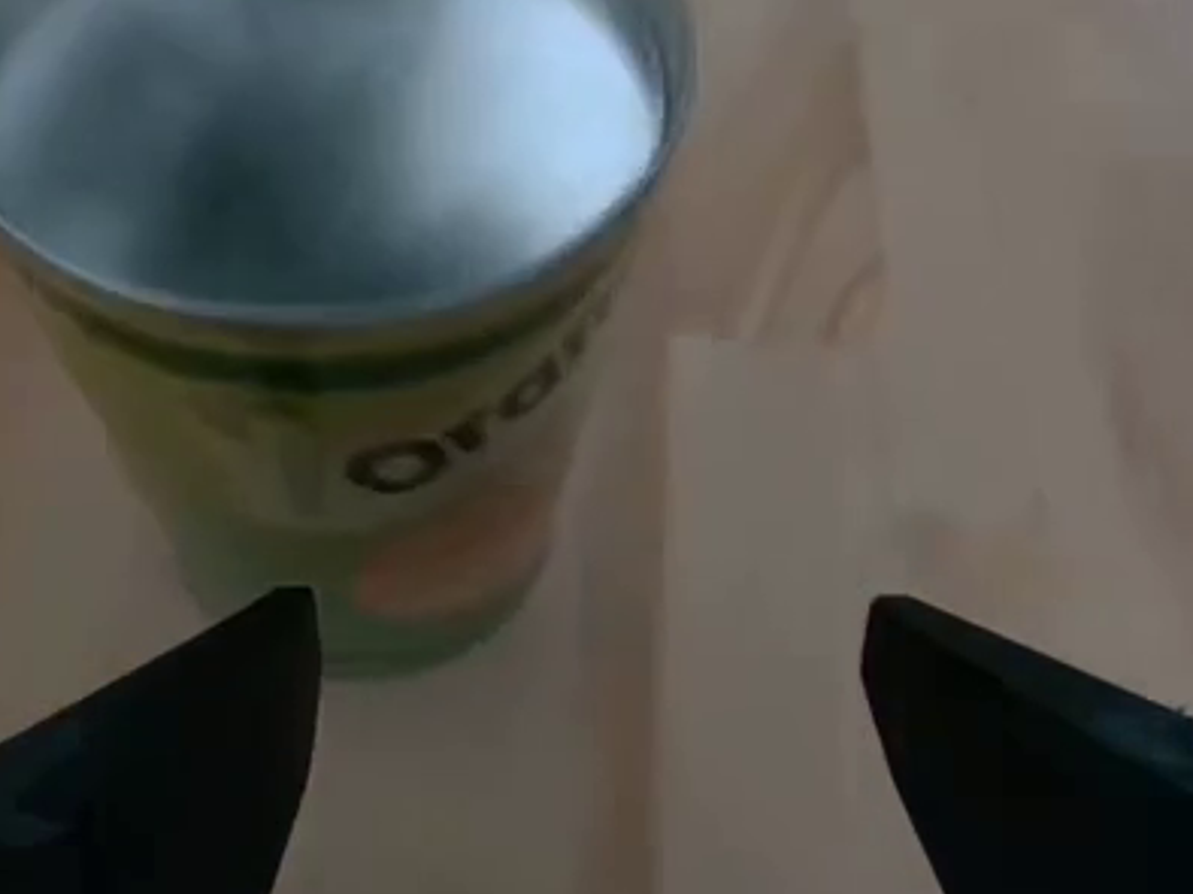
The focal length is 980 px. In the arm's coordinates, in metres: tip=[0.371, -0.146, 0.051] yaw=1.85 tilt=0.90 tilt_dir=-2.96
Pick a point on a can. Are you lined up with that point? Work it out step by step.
Can: pixel (307, 134)
Where the gripper would land, going straight down: (545, 778)
Error right in the image ≈ -0.035 m
Error up in the image ≈ 0.028 m
Image right, in the arm's axes = (cos(yaw), sin(yaw)) = (cos(1.85), sin(1.85)) = (-0.276, 0.961)
Image up, in the arm's axes = (-sin(yaw), cos(yaw)) = (-0.961, -0.276)
Move = error right * image right + error up * image up = -0.035 * (-0.276, 0.961) + 0.028 * (-0.961, -0.276) = (-0.017, -0.041) m
Goal = tip + move = (0.371, -0.146) + (-0.017, -0.041) = (0.354, -0.187) m
Length of the move = sqrt((-0.017)^2 + (-0.041)^2) = 0.044 m
Lined up (within 0.02 m)? 0.044 >= 0.02, so no
